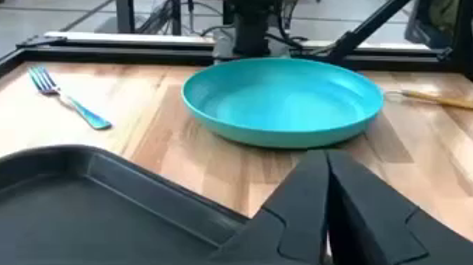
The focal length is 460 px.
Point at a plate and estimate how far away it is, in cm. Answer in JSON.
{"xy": [277, 103], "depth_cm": 62.6}
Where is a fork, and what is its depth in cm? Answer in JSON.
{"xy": [47, 84], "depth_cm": 63.9}
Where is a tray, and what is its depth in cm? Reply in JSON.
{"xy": [58, 204], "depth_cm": 38.7}
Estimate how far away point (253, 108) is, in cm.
60.2
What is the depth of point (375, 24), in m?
0.780
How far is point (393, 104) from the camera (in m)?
0.648
